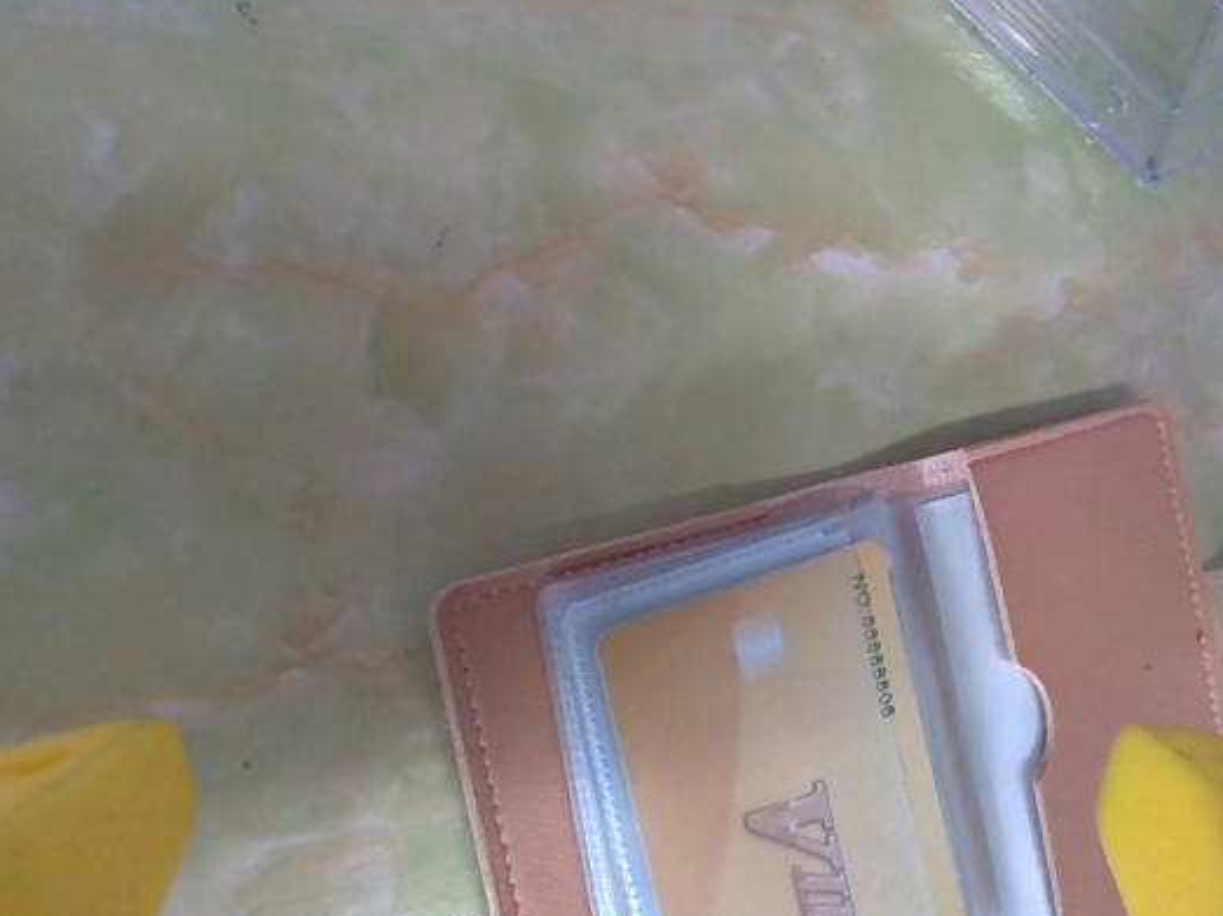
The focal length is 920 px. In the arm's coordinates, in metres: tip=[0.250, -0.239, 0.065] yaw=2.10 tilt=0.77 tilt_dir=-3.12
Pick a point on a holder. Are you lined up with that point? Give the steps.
Holder: at (1090, 563)
Going straight down, the gripper lands at: (501, 658)
Error right in the image ≈ 0.124 m
Error up in the image ≈ 0.016 m
Image right, in the arm's axes = (cos(yaw), sin(yaw)) = (cos(2.10), sin(2.10)) = (-0.505, 0.863)
Image up, in the arm's axes = (-sin(yaw), cos(yaw)) = (-0.863, -0.505)
Move = error right × image right + error up × image up = 0.124 × (-0.505, 0.863) + 0.016 × (-0.863, -0.505) = (-0.076, 0.099) m
Goal = tip + move = (0.250, -0.239) + (-0.076, 0.099) = (0.174, -0.140) m
Length of the move = √((-0.076)² + 0.099²) = 0.125 m
Lined up (within 0.02 m)? 0.125 ≥ 0.02, so no
